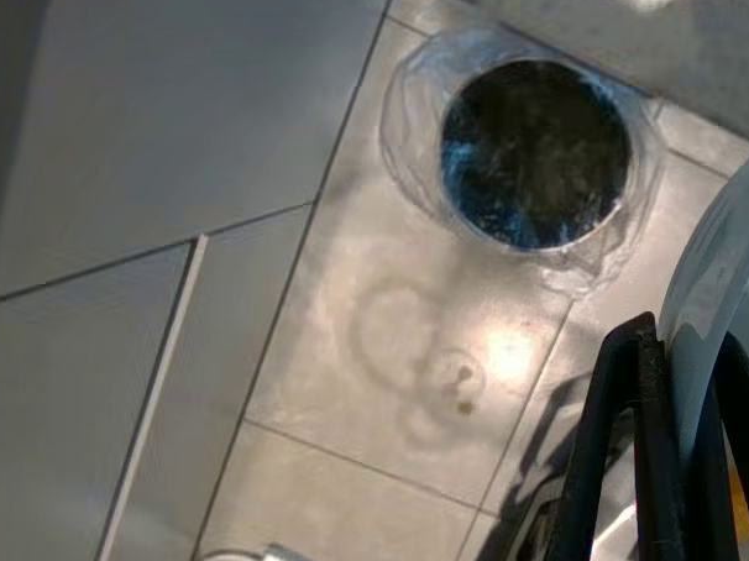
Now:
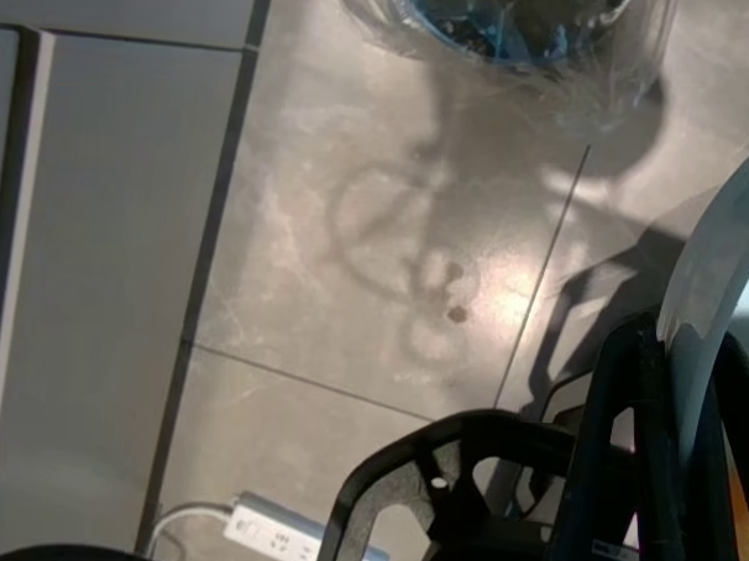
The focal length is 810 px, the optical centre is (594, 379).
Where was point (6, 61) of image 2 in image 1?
[182, 260]
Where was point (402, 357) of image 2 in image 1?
[416, 440]
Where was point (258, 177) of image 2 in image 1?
[312, 289]
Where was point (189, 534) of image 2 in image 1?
out of view
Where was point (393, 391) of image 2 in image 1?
[406, 467]
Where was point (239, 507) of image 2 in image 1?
[267, 556]
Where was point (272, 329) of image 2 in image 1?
[310, 410]
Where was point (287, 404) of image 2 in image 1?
[316, 472]
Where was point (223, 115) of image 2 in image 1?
[294, 252]
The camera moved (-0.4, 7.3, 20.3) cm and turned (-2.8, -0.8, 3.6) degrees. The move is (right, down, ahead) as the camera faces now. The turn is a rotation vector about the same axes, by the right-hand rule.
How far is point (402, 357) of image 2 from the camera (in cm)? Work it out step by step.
In image 1: (416, 440)
Lens distortion: small
Without the rotation = (416, 440) rotated by (2.8, 0.8, -3.6) degrees = (431, 411)
Shift in y = 411 - 357 = 54 px
Pixels from centre = 411 - 379 = 32 px
Depth = (focal length · move down - pixels from centre · move ahead) / shift = (810 · 7.3 - 32 · 20.3) / 54 = (5913 - 649.6) / 54 = 5263.4 / 54 = 97.5 cm
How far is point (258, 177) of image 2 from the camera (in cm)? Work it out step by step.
In image 1: (312, 289)
Lens distortion: small
Without the rotation = (312, 289) rotated by (2.8, 0.8, -3.6) degrees = (317, 267)
Shift in y = 267 - 177 = 90 px
Pixels from centre = 267 - 379 = -112 px
Depth = (focal length · move down - pixels from centre · move ahead) / shift = (810 · 7.3 - (-112) · 20.3) / 90 = (5913 - (-2273.6)) / 90 = 8186.6 / 90 = 91.0 cm
